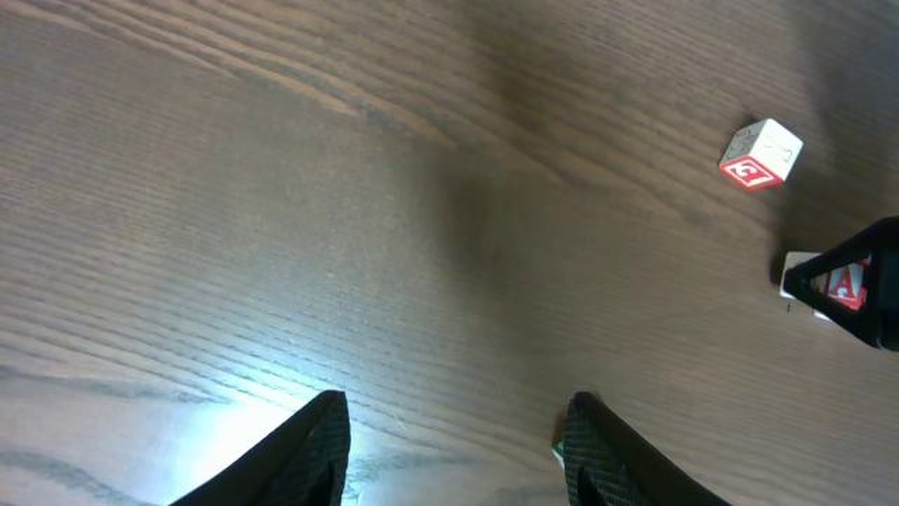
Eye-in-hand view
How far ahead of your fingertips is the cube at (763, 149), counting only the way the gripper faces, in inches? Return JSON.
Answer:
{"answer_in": 8.5}
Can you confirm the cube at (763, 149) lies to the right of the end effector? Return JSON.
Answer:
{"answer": true}
